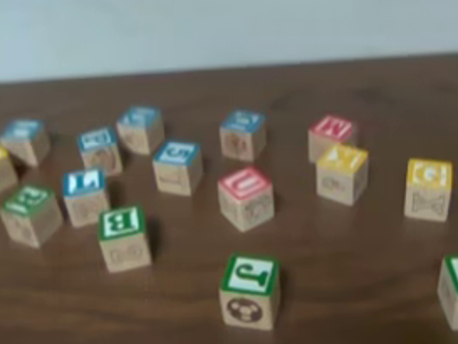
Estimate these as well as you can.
[request] Measure the yellow cube at 430,175 for me, longest side. I need it in millimetres. Roughly is fine.
[reply] Roughly 41 mm.
[request] Estimate the yellow cube at 430,175's real width, not how big it looks in the image. I need it in millimetres. Roughly is fine.
[reply] Roughly 29 mm.
[request] How far back from the lens is the yellow cube at 430,175? I need it in millimetres. Roughly is fine.
[reply] Roughly 384 mm.
